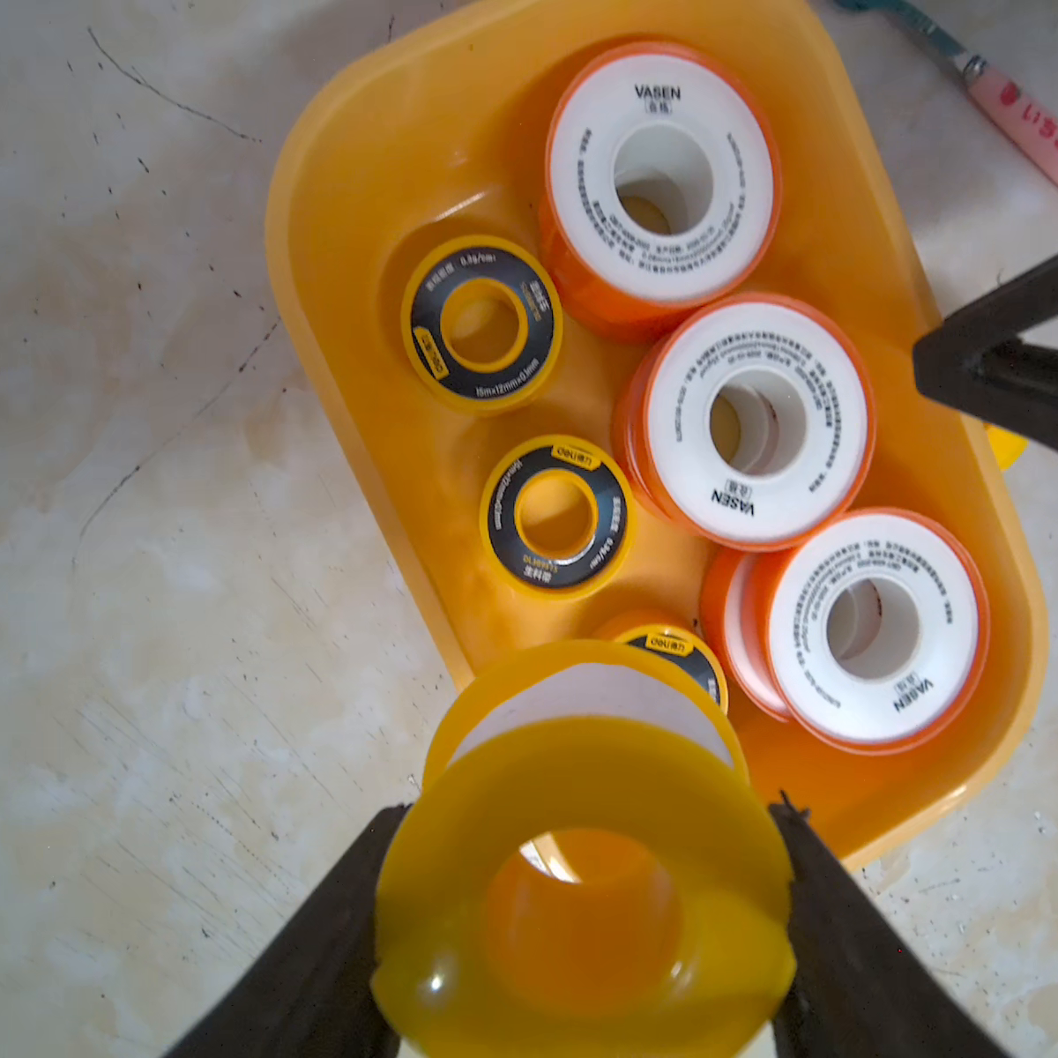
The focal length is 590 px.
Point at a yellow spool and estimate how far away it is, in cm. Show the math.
Location: (645, 960)
Endpoints: (391, 849), (784, 849)
Size in pixels = 784 - 391 = 393 px
Physical size ~ 4.8 cm
Depth = focal length * physical size / size in pixels = 590 * 4.8 / 393 = 7.2 cm
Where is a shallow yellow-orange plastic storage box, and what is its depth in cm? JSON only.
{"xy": [410, 163], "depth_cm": 17.7}
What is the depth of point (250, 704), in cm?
21.2
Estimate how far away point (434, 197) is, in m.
0.20
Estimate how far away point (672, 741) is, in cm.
7.2
